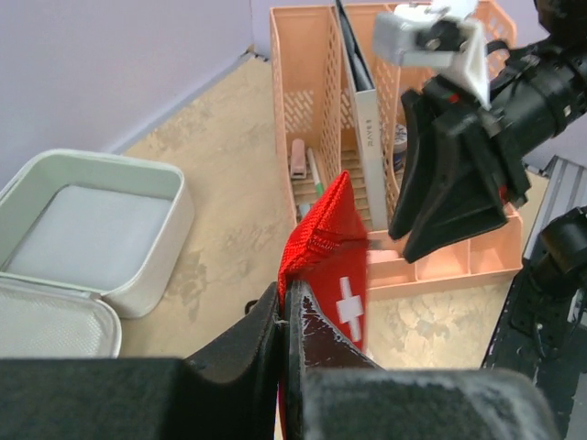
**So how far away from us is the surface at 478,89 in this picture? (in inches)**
~8.9 in.

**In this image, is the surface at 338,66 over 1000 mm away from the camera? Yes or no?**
No.

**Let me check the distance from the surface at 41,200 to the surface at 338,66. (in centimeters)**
~51.2 cm.

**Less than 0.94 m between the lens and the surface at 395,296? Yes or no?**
Yes.

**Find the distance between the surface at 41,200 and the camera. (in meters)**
~0.649 m.

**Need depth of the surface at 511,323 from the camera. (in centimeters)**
~54.2 cm.

